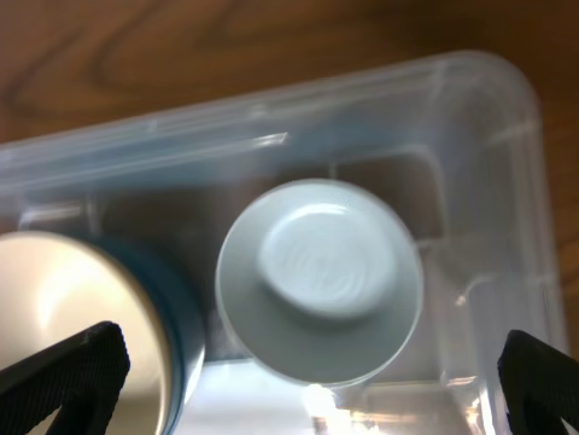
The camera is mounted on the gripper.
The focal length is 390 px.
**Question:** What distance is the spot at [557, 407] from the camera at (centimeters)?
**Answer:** Roughly 7.1 cm from the viewpoint.

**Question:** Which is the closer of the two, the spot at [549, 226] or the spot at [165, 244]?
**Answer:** I'd say the spot at [549, 226].

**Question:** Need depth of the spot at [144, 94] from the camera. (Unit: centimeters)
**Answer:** Its depth is about 32.3 cm.

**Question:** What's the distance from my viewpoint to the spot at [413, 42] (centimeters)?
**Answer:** The camera is 27.2 cm from the spot at [413, 42].

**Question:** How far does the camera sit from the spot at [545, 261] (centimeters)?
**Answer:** About 25.8 cm from the camera.

